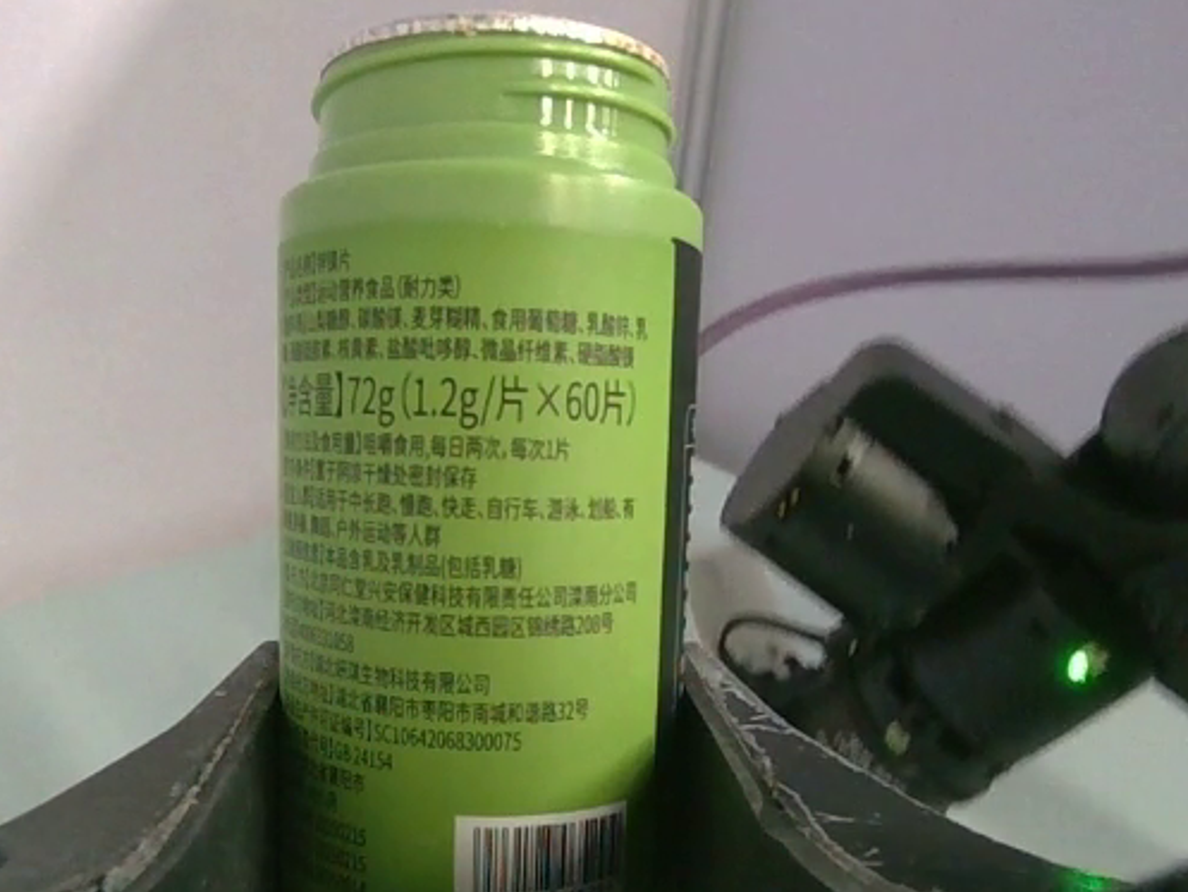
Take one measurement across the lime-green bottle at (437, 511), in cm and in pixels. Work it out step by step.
Real span ~ 4.5 cm
Edges: (283, 511), (684, 511)
Span in the image = 684 - 283 = 401 px
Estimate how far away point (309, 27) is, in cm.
65.1
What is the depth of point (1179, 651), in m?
0.260
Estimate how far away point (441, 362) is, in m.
0.102
